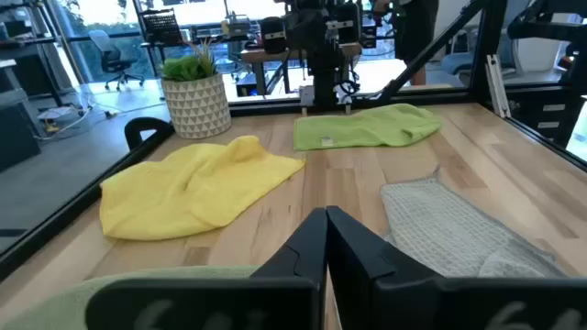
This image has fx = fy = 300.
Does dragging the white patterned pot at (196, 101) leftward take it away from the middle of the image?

Yes

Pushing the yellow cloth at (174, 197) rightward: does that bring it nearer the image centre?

Yes

